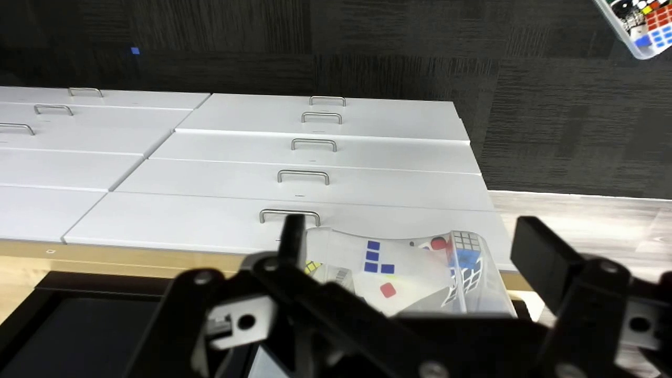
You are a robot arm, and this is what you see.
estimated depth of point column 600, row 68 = 126.0 cm.
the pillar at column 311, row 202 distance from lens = Not in the image.
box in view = Yes.
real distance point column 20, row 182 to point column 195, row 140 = 37.0 cm.
